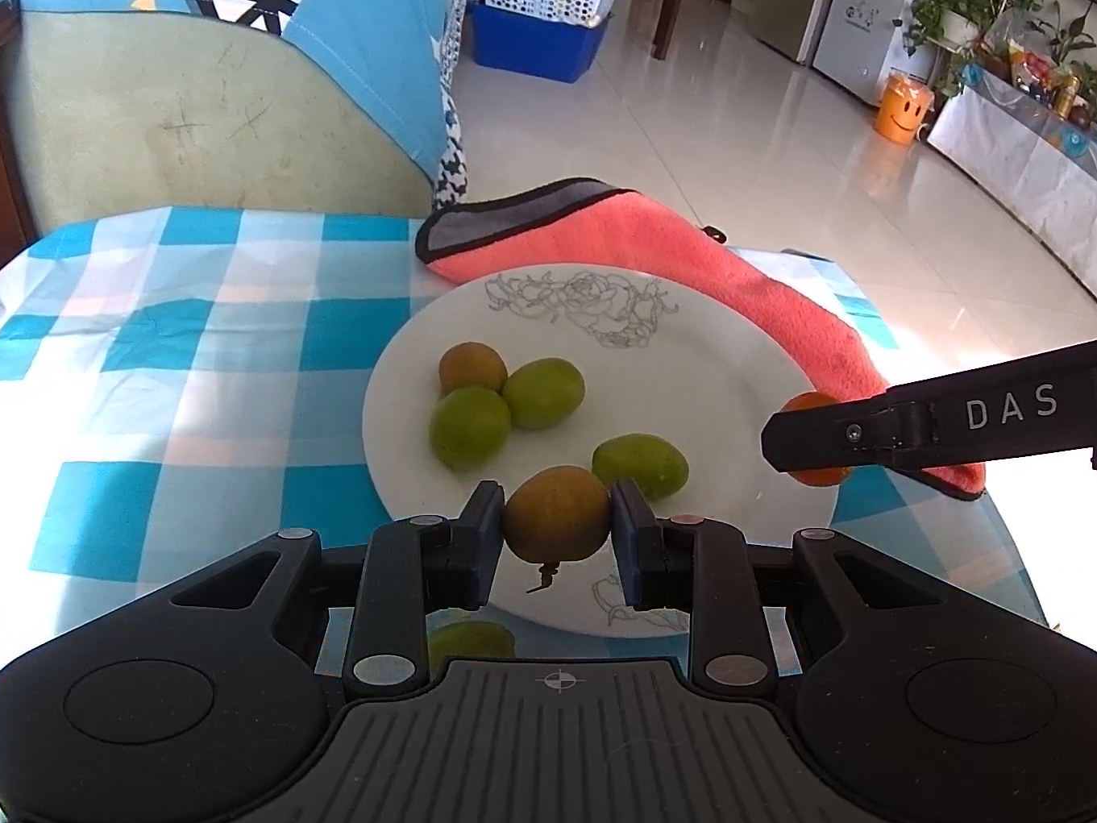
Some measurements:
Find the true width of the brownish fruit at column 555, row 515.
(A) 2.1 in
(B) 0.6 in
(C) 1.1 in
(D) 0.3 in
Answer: C
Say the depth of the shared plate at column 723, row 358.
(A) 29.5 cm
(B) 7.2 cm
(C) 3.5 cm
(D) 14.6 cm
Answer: A
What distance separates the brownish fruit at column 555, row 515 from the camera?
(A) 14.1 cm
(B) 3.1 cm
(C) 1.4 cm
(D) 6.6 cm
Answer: A
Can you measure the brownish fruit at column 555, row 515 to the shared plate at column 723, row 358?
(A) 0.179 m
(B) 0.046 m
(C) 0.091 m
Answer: A
